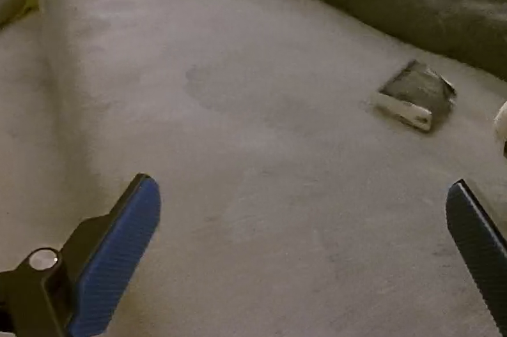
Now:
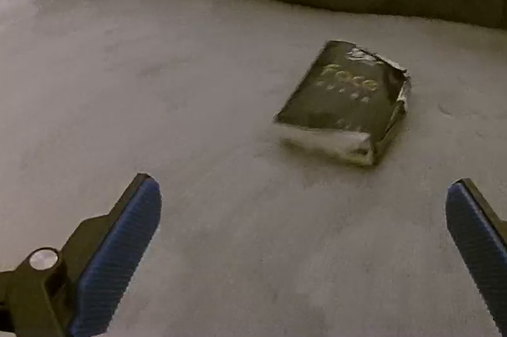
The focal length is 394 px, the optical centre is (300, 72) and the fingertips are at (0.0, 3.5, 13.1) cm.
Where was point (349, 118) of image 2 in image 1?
[421, 100]
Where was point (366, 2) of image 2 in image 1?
[437, 46]
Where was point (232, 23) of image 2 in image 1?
[346, 34]
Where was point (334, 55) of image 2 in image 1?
[413, 68]
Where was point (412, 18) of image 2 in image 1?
[465, 64]
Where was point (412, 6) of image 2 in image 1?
[466, 57]
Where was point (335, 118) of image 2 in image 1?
[412, 98]
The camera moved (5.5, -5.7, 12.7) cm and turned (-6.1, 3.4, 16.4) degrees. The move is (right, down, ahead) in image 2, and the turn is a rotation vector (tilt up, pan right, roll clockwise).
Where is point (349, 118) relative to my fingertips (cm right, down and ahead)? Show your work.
In image 1: (421, 100)
Lens distortion: small
Corrected for the turn = (421, 100) rotated by (6.1, -3.4, -16.4) degrees = (393, 27)
Disparity in y = 27 - 118 = -91 px
Pixels from centre = 27 - 72 = -45 px
Depth = (focal length * move down - pixels from centre * move ahead) / disparity = (394 * (-5.7) - (-45) * 12.7) / (-91) = (-2245.8 - (-571.5)) / (-91) = -1674.3 / (-91) = 18.4 cm
Right of the camera = (x - centre x) * depth / focal length = (349 - 300) * 18.4 / 394 = 2.3 cm
Down from the camera = (y - centre y) * depth / focal length = (118 - 72) * 18.4 / 394 = 2.1 cm
From the fingertips = (right, down, depth) - fingertips = (2.3, 2.1, 18.4) - (0.0, 3.5, 13.1) = (2.3, -1.4, 5.3) cm
Between the fingers? no
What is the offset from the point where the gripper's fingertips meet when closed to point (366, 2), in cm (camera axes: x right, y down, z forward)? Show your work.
In image 1: (437, 46)
Lens distortion: too large to triangulate
Depth ~ 28.3 cm
Right of the camera = (x - centre x) * depth / focal length = (366 - 300) * 28.3 / 394 = 4.7 cm
Down from the camera = (y - centre y) * depth / focal length = (2 - 72) * 28.3 / 394 = -5.0 cm
From the fingertips = (right, down, depth) - fingertips = (4.7, -5.0, 28.3) - (0.0, 3.5, 13.1) = (4.7, -8.5, 15.2) cm
Between the fingers? no
